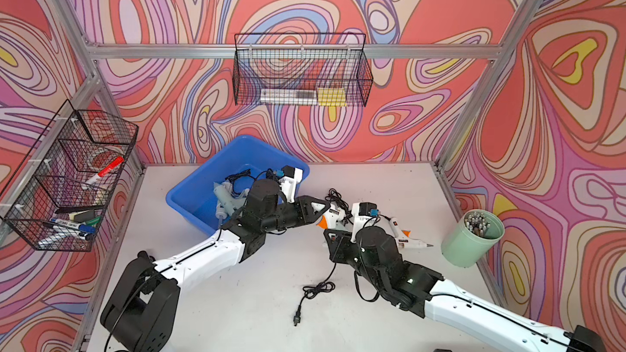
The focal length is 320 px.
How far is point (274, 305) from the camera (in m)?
0.896
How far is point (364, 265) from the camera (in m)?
0.609
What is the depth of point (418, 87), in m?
1.031
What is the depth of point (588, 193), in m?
0.677
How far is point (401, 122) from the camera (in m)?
1.140
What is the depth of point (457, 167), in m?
1.178
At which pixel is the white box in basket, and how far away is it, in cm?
(296, 96), 84.8 cm
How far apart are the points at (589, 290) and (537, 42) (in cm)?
61.3
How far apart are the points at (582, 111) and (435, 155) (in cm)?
56.5
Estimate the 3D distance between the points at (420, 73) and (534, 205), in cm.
49.3
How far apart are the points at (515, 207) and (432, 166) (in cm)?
39.6
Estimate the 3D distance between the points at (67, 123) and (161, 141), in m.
0.405
